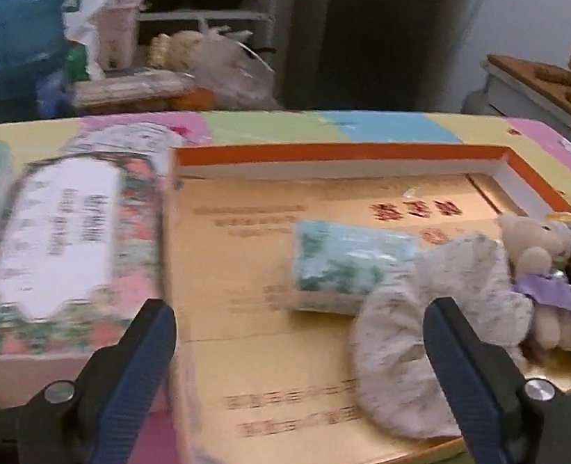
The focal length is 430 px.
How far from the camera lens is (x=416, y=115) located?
46.7 centimetres

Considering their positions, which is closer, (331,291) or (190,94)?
(331,291)

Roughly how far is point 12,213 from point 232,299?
12.6 cm

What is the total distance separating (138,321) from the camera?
103 mm

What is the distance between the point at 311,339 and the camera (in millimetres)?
215

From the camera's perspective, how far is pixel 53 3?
691 mm

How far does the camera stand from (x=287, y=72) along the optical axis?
2.105 m

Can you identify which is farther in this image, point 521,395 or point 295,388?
point 295,388

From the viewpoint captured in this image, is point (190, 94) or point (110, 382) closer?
point (110, 382)

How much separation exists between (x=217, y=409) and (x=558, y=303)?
188mm

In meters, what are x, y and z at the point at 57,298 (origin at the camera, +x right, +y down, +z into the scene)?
(-0.088, 0.027, 0.147)

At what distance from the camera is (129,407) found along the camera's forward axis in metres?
0.084

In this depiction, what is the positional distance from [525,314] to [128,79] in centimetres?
91.1

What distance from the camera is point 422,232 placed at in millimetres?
291

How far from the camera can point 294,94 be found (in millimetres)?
2066

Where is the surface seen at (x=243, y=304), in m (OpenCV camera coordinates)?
(-0.023, 0.039, 0.228)

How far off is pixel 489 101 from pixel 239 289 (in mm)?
1150

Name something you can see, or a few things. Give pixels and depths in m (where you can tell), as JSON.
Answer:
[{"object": "floral tissue box", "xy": [64, 242], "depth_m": 0.169}, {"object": "water jug", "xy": [8, 40]}, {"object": "orange-rimmed shallow box", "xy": [342, 157], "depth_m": 0.319}, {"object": "floral fabric ring", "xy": [419, 353]}, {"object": "purple dress", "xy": [551, 293], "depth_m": 0.207}, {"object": "green tissue pack", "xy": [349, 275], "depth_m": 0.211}]
